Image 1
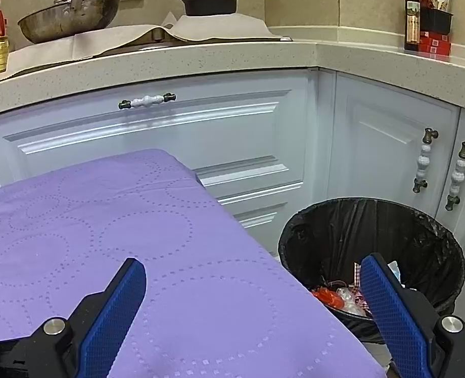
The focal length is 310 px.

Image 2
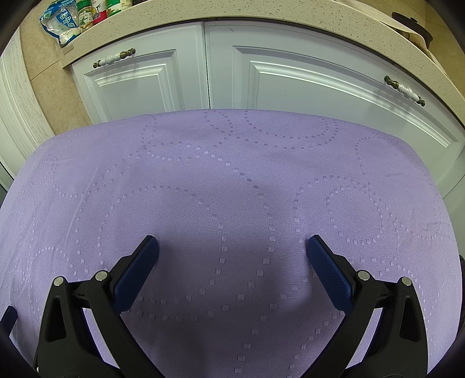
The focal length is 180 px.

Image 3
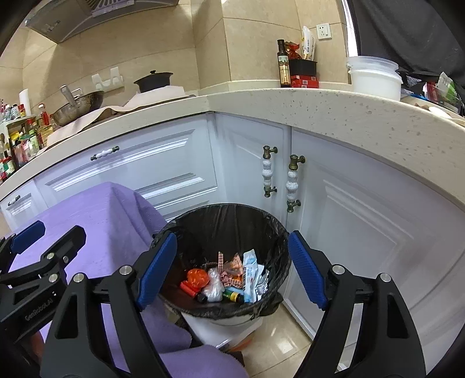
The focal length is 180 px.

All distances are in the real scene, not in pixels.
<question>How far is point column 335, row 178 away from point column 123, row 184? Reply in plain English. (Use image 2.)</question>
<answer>The straight-line distance between point column 335, row 178 and point column 123, row 184 is 18.3 cm.</answer>
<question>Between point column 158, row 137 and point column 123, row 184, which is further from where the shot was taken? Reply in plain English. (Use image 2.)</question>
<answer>Between point column 123, row 184 and point column 158, row 137, the one lying at greater depth is point column 158, row 137.</answer>
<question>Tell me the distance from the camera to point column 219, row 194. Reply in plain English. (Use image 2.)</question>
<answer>In camera coordinates, point column 219, row 194 has a depth of 12.8 cm.</answer>
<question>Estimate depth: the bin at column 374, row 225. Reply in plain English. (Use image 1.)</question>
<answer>The estimated depth of the bin at column 374, row 225 from the camera is 49.8 cm.</answer>
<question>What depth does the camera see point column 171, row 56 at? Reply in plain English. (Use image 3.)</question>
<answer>The estimated depth of point column 171, row 56 from the camera is 87.5 cm.</answer>
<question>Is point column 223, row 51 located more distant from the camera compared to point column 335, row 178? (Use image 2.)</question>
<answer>yes</answer>
